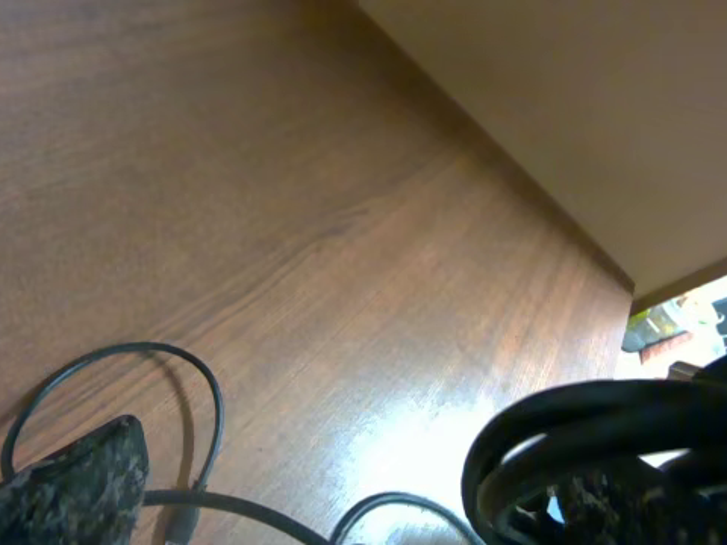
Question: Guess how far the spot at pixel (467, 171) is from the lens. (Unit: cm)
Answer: 73.2

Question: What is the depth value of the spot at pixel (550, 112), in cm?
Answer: 77.1

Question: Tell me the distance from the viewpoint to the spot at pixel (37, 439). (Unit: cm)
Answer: 30.1

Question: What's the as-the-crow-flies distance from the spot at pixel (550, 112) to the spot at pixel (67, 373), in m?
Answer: 0.735

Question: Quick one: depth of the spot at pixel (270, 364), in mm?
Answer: 408

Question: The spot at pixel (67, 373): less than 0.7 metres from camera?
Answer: Yes

